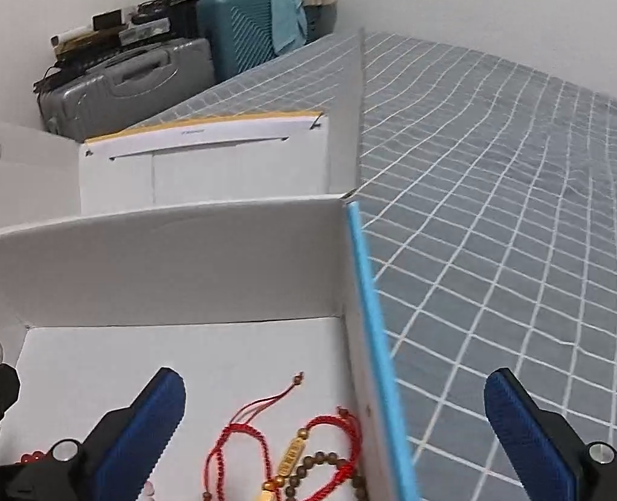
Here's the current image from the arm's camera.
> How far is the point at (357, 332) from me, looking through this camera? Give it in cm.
20.8 cm or so.
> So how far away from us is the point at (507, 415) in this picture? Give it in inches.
Its depth is about 3.4 in.
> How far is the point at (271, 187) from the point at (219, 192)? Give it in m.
0.066 m
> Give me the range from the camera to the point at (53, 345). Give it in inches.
11.4 in from the camera.
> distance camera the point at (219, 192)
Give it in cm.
Approximately 45.2 cm.
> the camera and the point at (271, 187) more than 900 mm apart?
no
